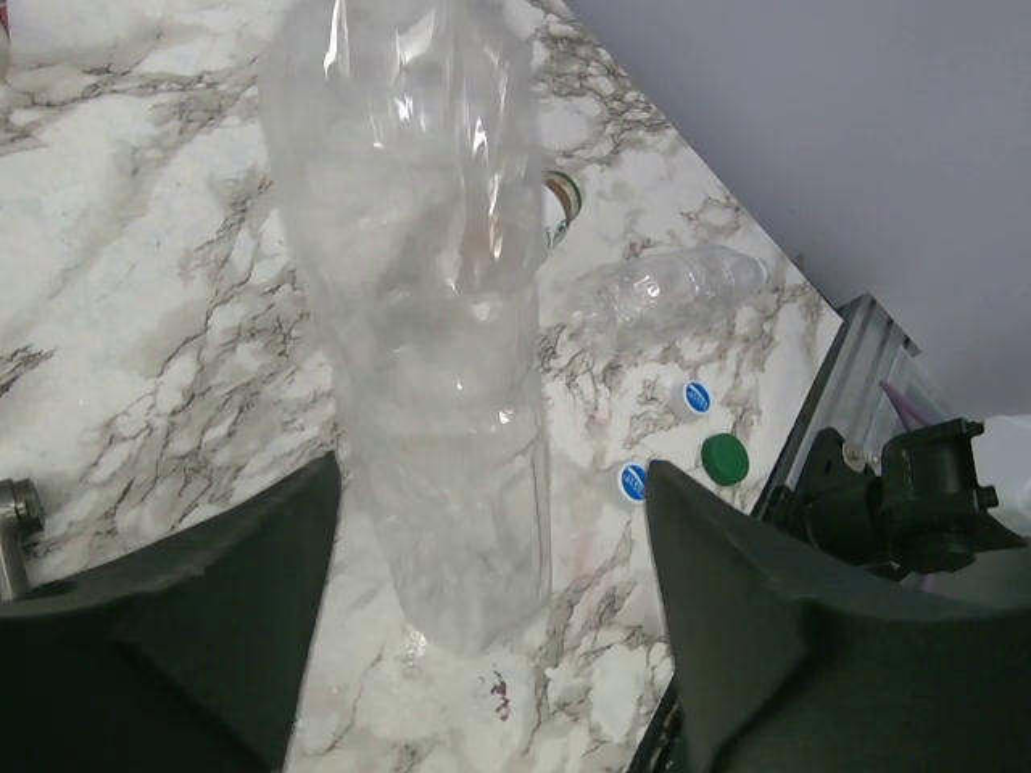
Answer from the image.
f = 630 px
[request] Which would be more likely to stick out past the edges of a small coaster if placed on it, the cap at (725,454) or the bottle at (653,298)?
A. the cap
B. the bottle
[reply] B.
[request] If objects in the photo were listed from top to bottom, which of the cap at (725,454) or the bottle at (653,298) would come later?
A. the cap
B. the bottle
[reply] A.
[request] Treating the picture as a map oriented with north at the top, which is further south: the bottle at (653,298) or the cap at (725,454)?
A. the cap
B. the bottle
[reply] A.
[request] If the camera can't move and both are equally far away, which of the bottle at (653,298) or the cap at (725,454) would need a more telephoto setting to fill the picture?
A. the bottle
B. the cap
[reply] B.
